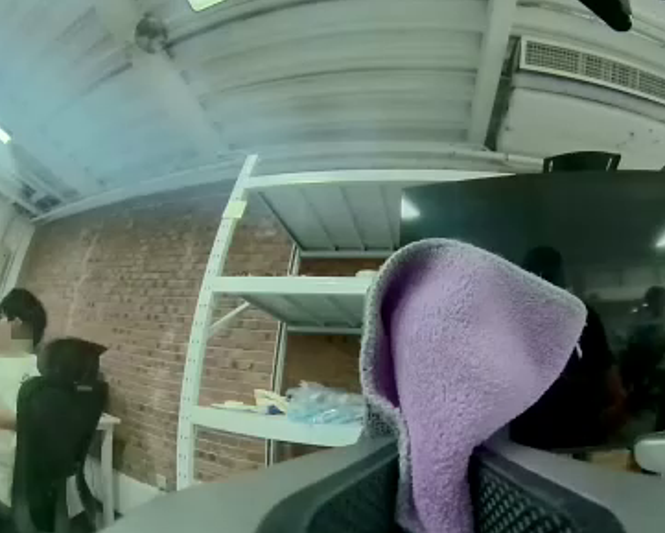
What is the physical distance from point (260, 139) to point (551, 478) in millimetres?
2649

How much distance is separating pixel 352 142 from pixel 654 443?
2382mm

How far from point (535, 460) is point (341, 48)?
2.065m

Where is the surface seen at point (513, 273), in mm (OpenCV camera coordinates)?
(78, 2, 104)

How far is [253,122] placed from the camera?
7.245 feet

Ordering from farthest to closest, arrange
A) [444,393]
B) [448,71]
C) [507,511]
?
1. [448,71]
2. [444,393]
3. [507,511]

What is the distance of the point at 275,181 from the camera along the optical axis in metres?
1.187

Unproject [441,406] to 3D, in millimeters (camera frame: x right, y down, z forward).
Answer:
(36, 50, 86)

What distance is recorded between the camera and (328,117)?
80.79 inches

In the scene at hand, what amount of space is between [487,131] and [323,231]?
134.8cm

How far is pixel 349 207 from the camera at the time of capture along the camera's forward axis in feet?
4.176

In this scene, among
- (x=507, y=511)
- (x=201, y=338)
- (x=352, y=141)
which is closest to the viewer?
(x=507, y=511)

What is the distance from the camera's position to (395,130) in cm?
202.3

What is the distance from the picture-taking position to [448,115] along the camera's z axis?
5.866 feet

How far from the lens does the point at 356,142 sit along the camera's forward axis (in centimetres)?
218.8

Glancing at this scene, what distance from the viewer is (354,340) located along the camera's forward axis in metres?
1.474

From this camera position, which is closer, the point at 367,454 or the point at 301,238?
the point at 367,454

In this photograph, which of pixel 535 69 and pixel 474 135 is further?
pixel 474 135

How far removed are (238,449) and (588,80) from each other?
290.5 cm

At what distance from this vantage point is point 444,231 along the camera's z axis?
0.724m

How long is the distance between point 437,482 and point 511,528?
0.031m

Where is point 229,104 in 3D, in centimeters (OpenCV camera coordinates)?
(-83.1, -120.5, 207.5)

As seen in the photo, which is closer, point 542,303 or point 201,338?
point 542,303
